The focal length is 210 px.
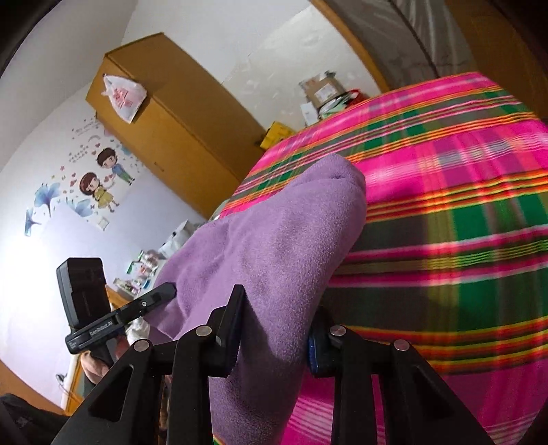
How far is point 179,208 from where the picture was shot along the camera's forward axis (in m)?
1.848

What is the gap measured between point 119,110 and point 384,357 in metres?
1.571

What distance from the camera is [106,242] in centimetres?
134.7

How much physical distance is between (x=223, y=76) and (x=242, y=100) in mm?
264

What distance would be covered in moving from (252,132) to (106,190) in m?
1.357

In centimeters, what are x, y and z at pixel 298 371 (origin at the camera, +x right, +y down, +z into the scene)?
(1.0, 5.6, 7.4)

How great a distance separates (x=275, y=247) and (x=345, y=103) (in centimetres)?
119.8

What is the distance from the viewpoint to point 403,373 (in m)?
0.048

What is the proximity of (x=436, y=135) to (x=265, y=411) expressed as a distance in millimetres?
350

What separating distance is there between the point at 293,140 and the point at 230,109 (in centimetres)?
106.6

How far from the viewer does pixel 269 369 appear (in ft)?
0.244

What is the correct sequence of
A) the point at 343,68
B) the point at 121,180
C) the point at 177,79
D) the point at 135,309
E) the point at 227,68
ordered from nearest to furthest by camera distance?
1. the point at 135,309
2. the point at 343,68
3. the point at 177,79
4. the point at 227,68
5. the point at 121,180

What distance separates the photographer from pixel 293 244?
106 mm

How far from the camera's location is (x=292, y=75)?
1.095 meters

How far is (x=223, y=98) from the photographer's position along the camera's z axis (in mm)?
1316

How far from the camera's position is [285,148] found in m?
0.598

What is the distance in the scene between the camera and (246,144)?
1.426 meters

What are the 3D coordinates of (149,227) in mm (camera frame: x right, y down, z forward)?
(-1090, -68, 1637)

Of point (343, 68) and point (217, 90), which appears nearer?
point (343, 68)

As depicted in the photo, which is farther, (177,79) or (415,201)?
(177,79)

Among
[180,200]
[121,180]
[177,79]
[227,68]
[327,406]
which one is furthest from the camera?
[180,200]

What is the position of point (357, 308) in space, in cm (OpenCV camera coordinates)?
(7.3, 6.4, 16.6)

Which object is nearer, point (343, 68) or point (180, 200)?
point (343, 68)
